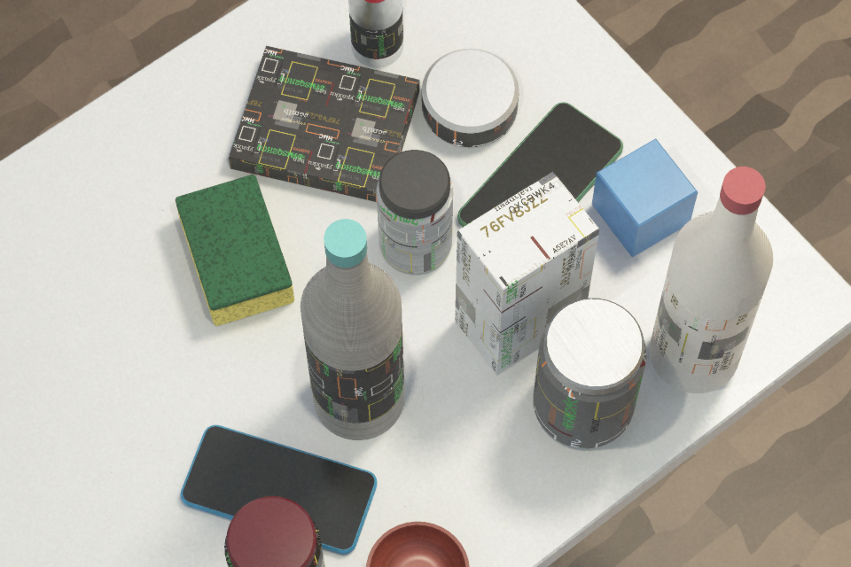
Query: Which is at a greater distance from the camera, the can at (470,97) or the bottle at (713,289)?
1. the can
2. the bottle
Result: 1
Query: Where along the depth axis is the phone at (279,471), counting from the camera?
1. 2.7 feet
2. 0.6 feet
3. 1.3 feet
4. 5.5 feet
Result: 4
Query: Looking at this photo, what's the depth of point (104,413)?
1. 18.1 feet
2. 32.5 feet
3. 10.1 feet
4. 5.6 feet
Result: 4
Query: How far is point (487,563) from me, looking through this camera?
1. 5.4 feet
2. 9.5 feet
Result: 1
